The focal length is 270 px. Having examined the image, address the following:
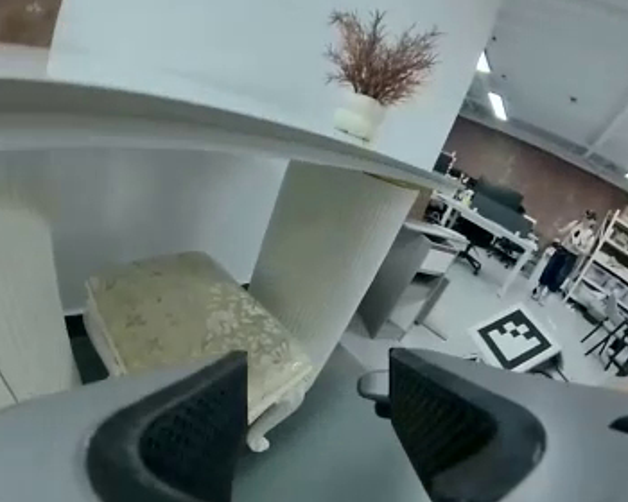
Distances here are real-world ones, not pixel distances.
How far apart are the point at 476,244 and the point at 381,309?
2.731 meters

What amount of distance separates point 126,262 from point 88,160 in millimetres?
311

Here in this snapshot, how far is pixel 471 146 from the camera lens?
5528mm

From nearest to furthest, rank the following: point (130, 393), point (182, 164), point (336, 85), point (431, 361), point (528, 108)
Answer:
point (130, 393), point (431, 361), point (182, 164), point (336, 85), point (528, 108)

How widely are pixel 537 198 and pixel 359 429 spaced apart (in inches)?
237.77

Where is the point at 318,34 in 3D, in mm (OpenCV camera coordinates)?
(11, -625, 641)

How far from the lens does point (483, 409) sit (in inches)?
2.19

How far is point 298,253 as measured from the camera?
1.728 feet

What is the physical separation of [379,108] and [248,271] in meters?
0.789

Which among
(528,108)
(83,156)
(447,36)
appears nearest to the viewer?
(83,156)

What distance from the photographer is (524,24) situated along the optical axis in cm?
175.2

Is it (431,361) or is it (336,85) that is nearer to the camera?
(431,361)

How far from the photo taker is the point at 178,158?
2.016 feet

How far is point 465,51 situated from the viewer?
1.203 m

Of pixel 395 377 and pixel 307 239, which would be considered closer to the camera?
pixel 395 377

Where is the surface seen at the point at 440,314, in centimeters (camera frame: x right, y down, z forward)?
(110.5, 57.9, 225.5)

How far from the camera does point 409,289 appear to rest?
5.152ft

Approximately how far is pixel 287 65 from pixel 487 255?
5.514 metres

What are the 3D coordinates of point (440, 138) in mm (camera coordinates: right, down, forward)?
(846, -734, 1603)

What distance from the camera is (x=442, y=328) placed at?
2.070 m

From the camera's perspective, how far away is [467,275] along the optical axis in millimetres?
3416

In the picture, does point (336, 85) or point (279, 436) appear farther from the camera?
point (336, 85)

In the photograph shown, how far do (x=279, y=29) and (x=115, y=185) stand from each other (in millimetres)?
569
